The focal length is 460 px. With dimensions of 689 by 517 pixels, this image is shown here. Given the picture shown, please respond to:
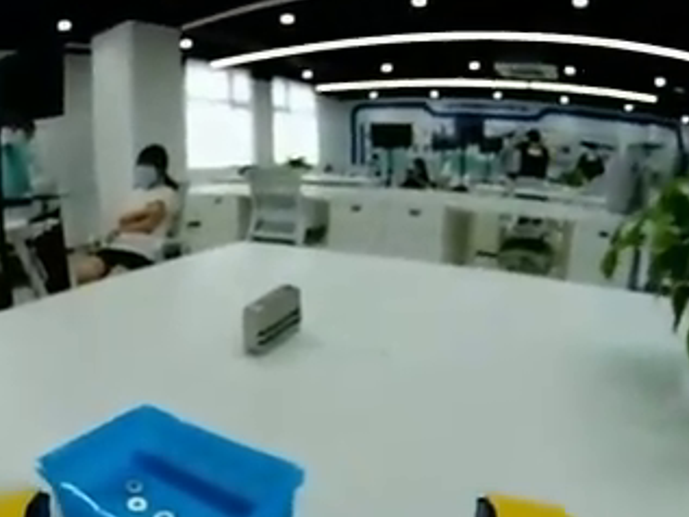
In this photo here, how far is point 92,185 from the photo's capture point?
14.125 ft

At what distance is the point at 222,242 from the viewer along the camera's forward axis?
3.472m

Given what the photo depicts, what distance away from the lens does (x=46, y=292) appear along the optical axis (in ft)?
6.814

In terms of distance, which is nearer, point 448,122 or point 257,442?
point 257,442

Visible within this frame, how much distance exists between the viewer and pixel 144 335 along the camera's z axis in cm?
64.1

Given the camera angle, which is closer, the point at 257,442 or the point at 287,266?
the point at 257,442

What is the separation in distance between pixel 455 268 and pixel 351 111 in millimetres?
5247

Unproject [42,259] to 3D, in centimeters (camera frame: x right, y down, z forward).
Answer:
(-167.8, -1.0, 216.7)

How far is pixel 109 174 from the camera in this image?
12.915 ft

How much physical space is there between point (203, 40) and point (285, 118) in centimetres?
147.8

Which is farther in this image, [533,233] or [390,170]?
[390,170]

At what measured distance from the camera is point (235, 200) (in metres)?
3.335

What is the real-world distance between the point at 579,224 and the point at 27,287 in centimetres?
310.5

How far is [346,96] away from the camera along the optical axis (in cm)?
591.8

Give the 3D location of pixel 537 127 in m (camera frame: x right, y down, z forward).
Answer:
(2.466, -1.626, 5.224)

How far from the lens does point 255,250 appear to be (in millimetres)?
1269

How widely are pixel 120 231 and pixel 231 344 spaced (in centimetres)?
209.3

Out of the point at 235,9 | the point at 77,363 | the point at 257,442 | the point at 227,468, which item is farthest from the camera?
the point at 235,9

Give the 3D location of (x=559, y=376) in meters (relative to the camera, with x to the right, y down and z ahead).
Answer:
(0.290, 0.149, 0.547)

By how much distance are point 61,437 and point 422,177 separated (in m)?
5.717

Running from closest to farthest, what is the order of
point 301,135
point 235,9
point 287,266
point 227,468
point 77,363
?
point 227,468 → point 77,363 → point 287,266 → point 235,9 → point 301,135

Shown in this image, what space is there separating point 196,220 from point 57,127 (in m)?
1.982

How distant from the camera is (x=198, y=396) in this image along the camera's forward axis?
480mm
